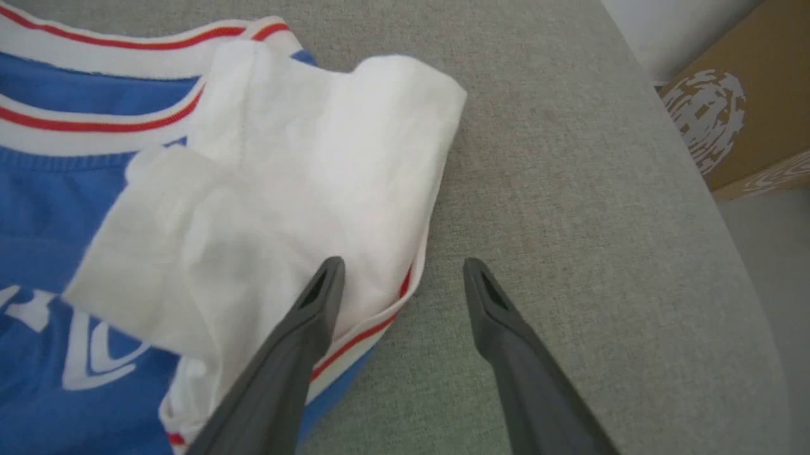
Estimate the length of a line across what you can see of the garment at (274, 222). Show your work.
Physical size ≈ 12.4 cm
Endpoints: (180, 352), (397, 56)
Apparent size = √((397 - 180)² + (352 - 56)²) = 367 px
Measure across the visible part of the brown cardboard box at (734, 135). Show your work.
Physical size ≈ 28.8 cm
Endpoints: (734, 28), (734, 197)
Apparent size = 197 - 28 = 169 px
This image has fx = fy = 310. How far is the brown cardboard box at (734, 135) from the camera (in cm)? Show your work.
Distance = focal length · physical size / apparent size = 310 · 28.8 / 169 = 52.8 cm
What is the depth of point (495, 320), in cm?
8.2
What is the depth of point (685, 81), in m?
0.571
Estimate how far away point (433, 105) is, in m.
0.124
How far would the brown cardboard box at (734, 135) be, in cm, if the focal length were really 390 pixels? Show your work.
Distance = focal length · physical size / apparent size = 390 · 28.8 / 169 = 66.5 cm
